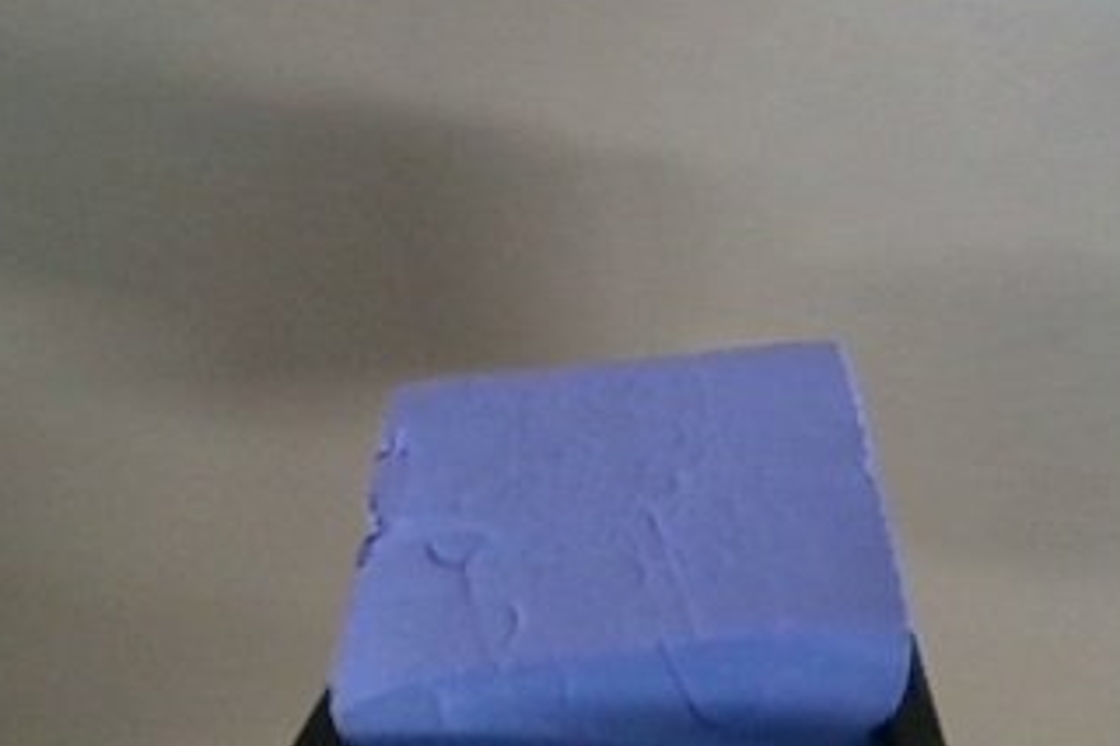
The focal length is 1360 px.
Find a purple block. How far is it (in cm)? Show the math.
Pixel: (628, 649)
Endpoints: (334, 684), (901, 684)
Span in pixels = 901 − 334 = 567 px
Real span ≈ 5.4 cm
Distance = focal length × real span ÷ span in pixels = 1360 × 5.4 ÷ 567 = 13.0 cm
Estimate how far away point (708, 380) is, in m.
0.169
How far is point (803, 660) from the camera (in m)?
0.128
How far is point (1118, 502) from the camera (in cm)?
32.0
